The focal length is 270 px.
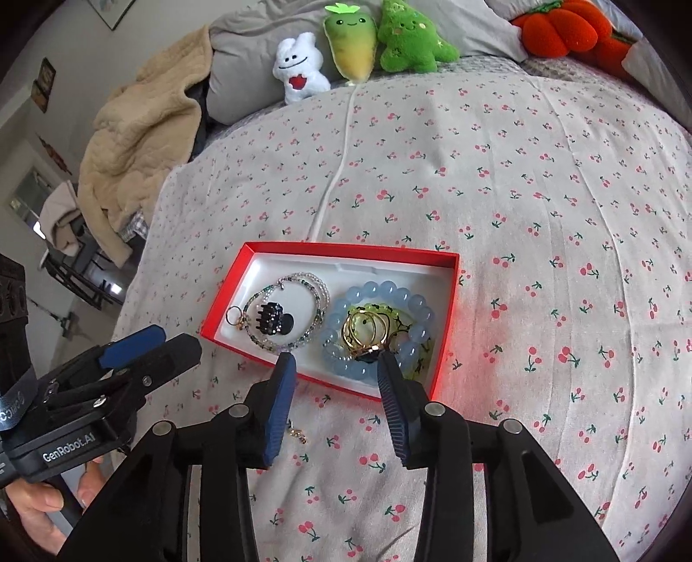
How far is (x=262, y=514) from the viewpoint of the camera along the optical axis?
0.497ft

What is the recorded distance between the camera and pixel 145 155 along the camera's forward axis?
0.690m

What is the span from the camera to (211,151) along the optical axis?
0.484 m

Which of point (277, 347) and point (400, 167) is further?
point (400, 167)

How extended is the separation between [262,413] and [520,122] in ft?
1.238

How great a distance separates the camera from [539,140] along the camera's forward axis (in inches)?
8.12

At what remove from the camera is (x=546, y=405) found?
0.119 metres

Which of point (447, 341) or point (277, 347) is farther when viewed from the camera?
point (277, 347)

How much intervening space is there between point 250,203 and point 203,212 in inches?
6.47

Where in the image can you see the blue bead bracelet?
(382, 294)

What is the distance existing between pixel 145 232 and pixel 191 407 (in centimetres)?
79.8

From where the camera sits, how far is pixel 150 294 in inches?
15.36

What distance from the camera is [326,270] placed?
20.2cm

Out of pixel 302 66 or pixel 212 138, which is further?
pixel 212 138

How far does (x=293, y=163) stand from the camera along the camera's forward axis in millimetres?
361

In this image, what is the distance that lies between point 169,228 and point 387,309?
24.24 inches

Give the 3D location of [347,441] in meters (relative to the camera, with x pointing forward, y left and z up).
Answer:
(0.167, -0.007, -0.106)

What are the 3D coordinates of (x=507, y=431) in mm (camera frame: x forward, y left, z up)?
(59, -50, -41)
